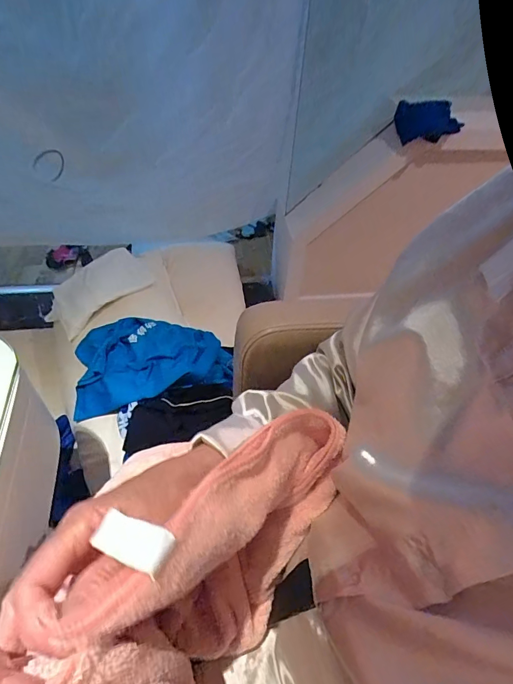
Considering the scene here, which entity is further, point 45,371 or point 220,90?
point 45,371

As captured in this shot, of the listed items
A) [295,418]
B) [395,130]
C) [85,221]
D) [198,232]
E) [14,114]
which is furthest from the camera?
[198,232]

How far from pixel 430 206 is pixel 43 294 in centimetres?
128.2

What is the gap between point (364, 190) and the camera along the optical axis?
1041 millimetres

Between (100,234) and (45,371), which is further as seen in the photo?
(100,234)

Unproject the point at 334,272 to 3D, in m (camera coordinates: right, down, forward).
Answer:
(0.230, -0.206, 1.154)

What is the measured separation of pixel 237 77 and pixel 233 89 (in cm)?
2.5

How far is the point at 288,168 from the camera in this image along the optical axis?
116.1cm

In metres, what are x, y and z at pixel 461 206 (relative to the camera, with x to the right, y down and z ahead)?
(0.133, -0.088, 0.251)

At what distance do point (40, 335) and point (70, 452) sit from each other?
439mm

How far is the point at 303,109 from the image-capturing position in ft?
3.390

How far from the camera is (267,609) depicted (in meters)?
0.371

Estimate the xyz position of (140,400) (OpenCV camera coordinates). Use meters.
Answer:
(-0.251, 0.127, 0.838)

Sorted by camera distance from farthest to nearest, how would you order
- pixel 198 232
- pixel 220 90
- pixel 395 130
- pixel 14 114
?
pixel 198 232, pixel 395 130, pixel 220 90, pixel 14 114

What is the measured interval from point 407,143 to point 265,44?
1.321ft

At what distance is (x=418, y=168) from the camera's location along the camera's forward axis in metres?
1.006

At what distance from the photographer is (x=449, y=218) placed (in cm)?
25.7

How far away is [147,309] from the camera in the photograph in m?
1.082

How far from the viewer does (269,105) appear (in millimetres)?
974

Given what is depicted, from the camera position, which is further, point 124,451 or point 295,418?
point 124,451

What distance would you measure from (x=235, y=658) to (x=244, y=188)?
1.099 meters

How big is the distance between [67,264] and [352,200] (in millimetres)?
1061

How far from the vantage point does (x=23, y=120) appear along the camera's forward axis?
0.677 metres
